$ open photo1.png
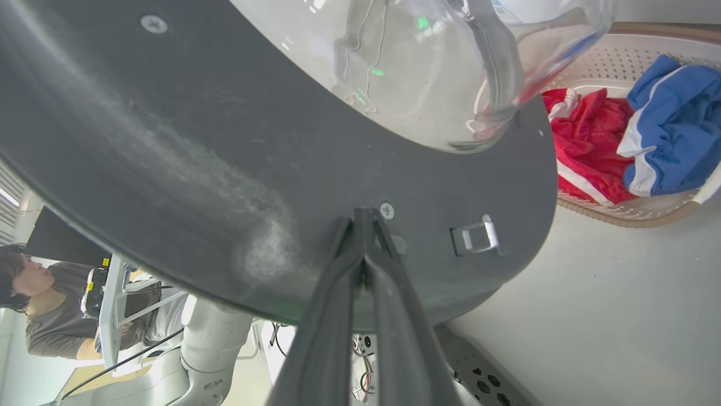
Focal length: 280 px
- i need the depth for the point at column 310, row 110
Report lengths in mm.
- 121 millimeters
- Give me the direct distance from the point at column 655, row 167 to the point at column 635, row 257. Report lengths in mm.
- 174 millimeters
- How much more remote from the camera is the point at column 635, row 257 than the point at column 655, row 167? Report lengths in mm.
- 92 millimeters
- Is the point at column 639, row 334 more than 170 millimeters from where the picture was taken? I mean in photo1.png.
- yes
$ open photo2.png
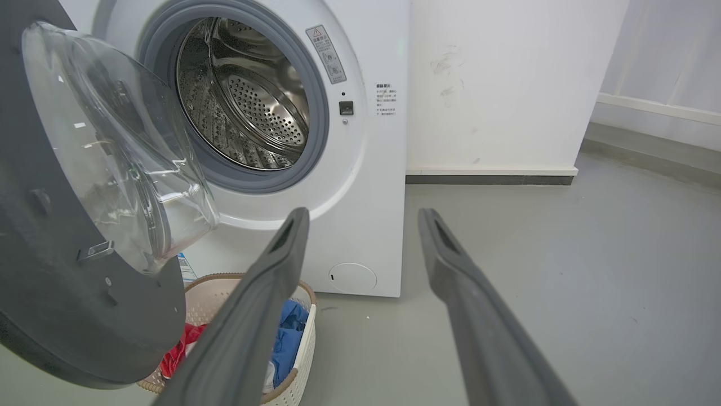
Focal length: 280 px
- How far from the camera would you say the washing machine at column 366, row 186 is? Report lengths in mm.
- 504 millimeters
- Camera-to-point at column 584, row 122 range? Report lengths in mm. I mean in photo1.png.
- 421 millimeters
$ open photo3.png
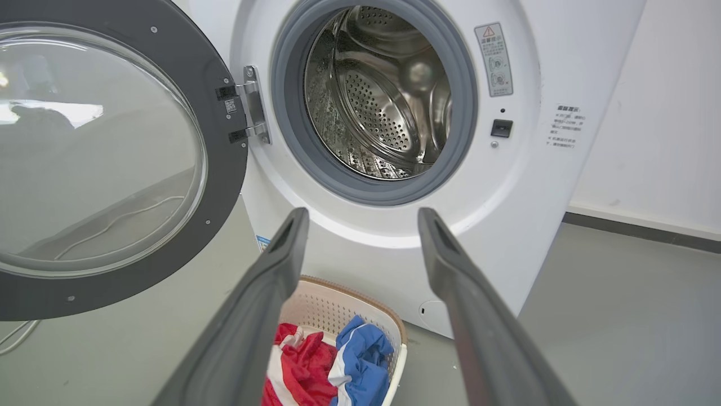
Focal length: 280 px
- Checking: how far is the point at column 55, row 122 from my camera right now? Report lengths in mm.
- 338 millimeters
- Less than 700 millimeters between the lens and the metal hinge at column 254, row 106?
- yes
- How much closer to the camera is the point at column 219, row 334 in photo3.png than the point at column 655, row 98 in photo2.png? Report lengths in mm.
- 1099 millimeters
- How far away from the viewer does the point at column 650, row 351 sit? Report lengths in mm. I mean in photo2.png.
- 539 millimeters
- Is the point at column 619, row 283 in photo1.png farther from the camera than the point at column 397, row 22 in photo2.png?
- yes
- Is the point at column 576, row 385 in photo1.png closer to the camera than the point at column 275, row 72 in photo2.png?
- yes
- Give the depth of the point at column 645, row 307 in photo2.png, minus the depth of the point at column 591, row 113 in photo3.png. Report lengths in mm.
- 333 millimeters
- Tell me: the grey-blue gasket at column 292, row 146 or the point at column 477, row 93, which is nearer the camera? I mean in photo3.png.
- the point at column 477, row 93
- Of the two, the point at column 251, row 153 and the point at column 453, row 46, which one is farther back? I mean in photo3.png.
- the point at column 251, row 153
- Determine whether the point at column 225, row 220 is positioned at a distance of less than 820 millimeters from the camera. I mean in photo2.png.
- yes
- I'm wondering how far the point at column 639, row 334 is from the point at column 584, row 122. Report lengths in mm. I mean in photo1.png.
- 341 millimeters
